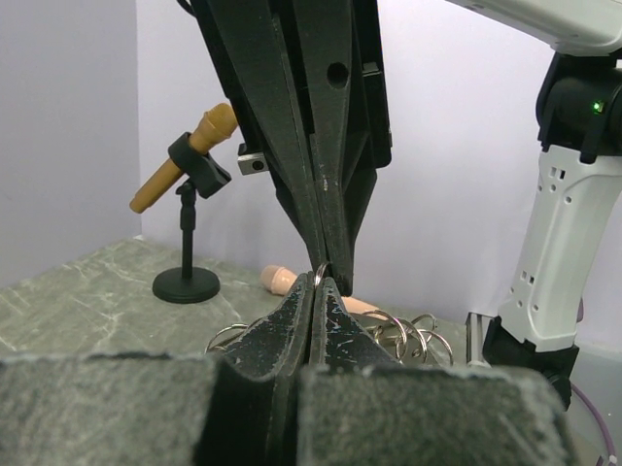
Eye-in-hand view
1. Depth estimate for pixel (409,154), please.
The distance between the lens and pixel (409,154) is 70.1cm.
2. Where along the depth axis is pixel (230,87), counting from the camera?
From where the picture was taken, pixel (230,87) is about 18.1cm away.
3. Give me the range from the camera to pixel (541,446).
The camera sees pixel (541,446) at a depth of 2.9cm.
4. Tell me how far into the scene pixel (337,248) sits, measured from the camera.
The distance from the camera to pixel (337,248) is 15.4cm.
